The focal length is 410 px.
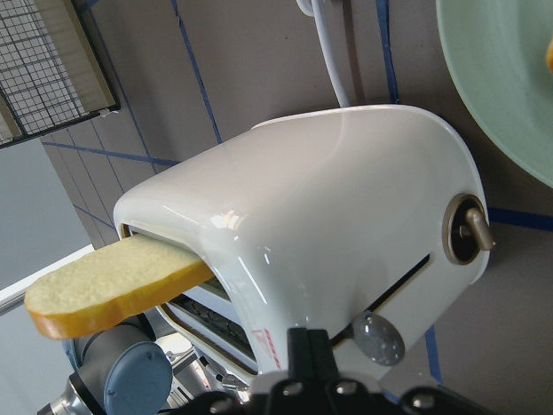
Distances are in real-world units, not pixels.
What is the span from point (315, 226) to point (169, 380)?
24.13 inches

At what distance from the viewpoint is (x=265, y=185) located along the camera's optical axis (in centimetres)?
20.3

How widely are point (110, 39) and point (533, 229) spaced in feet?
1.867

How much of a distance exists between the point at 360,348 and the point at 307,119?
0.175 m

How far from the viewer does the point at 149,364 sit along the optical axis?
660 mm

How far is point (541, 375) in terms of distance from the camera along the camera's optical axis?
284 millimetres

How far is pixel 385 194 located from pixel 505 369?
8.06 inches

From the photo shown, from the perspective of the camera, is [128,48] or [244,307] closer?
[244,307]

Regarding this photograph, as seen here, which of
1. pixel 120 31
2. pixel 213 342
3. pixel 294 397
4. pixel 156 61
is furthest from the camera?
pixel 120 31

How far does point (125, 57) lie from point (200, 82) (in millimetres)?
184

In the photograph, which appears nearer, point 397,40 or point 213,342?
point 397,40

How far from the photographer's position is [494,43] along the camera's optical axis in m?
0.201

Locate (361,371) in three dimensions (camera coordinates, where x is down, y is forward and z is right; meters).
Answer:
(0.076, 0.191, 0.040)

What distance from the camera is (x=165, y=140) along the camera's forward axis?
59.4 cm

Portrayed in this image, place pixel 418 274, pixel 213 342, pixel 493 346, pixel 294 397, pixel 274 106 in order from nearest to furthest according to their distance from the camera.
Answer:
pixel 294 397 < pixel 418 274 < pixel 213 342 < pixel 493 346 < pixel 274 106

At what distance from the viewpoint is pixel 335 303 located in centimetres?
18.2

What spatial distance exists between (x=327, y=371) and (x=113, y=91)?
649mm

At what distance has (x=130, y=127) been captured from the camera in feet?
2.225

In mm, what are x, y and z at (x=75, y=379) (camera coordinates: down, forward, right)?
(268, 644, -314)

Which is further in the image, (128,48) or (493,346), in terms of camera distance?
(128,48)

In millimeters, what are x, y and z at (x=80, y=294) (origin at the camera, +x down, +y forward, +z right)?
(47, 221, -105)

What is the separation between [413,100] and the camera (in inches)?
10.30

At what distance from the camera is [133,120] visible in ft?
2.139
